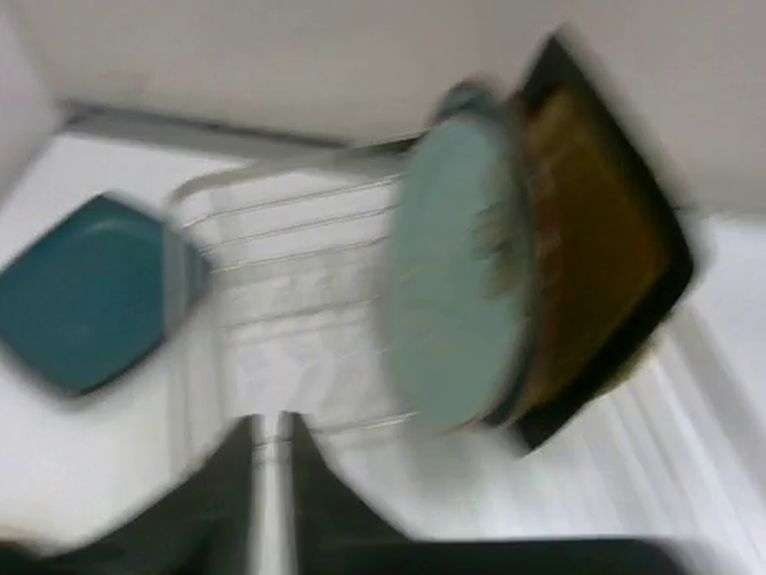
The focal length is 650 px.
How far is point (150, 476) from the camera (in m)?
0.49
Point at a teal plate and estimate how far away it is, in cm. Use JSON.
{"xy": [78, 308], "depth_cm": 56.1}
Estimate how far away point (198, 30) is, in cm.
65.2
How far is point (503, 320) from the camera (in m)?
0.33
